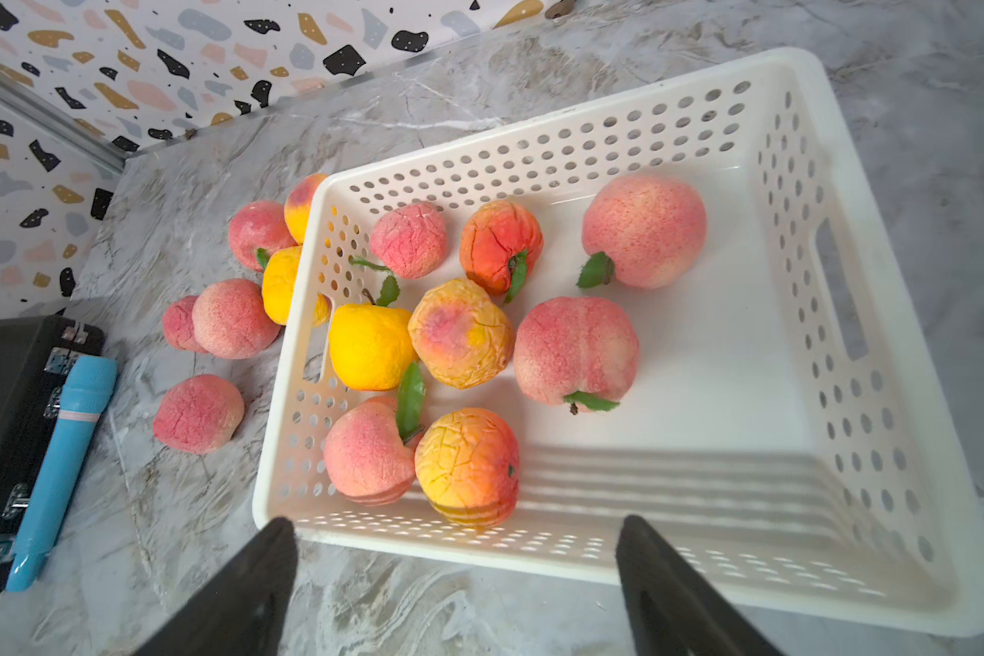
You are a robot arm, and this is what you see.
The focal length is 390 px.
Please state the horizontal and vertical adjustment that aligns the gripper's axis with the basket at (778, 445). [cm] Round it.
right by 18 cm, then down by 8 cm
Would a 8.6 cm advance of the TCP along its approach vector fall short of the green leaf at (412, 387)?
yes
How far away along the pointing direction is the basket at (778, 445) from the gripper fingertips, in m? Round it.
around 0.11 m
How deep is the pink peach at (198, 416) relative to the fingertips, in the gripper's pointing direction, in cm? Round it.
around 21 cm
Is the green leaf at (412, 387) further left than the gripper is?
yes
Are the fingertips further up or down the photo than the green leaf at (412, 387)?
down
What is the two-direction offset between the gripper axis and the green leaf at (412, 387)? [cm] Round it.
left by 3 cm, then down by 8 cm
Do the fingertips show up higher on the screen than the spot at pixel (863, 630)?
yes
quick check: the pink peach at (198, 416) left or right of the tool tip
left
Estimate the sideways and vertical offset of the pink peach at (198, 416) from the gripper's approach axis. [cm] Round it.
left by 23 cm, then down by 14 cm
